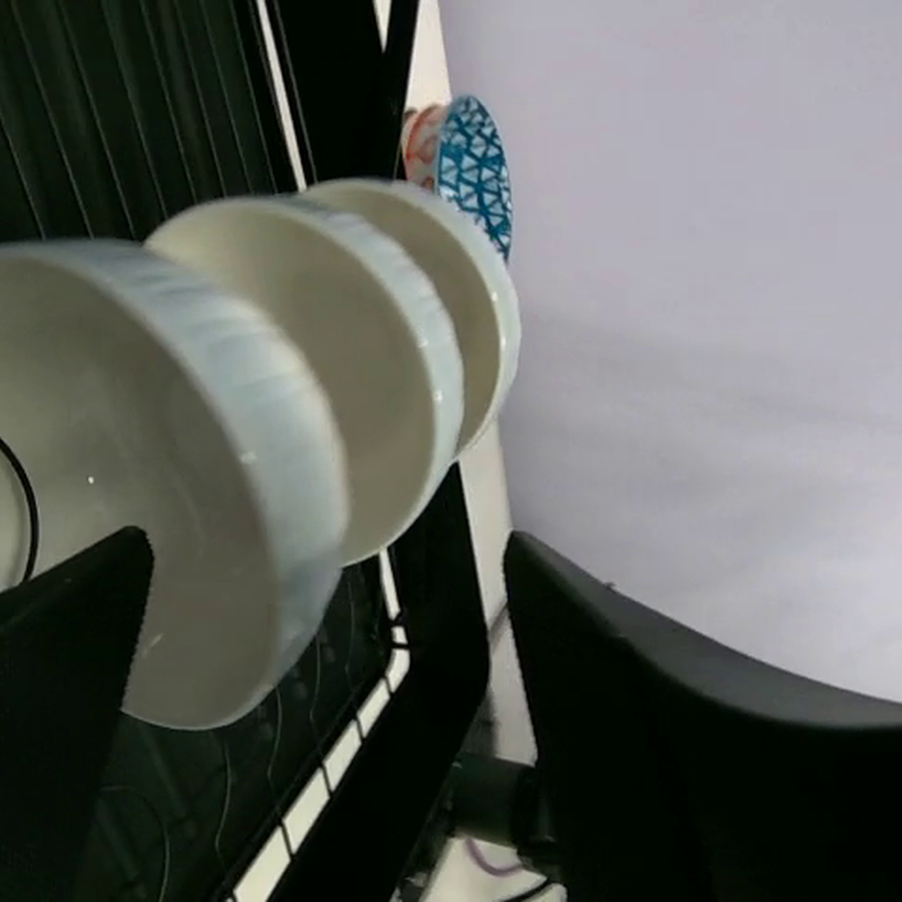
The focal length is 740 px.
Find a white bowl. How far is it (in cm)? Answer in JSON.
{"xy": [113, 333], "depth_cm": 14.8}
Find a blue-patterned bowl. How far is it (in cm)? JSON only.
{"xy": [455, 158], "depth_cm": 46.6}
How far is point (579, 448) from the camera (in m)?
0.742
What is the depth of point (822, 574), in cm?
68.2
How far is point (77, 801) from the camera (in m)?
0.112
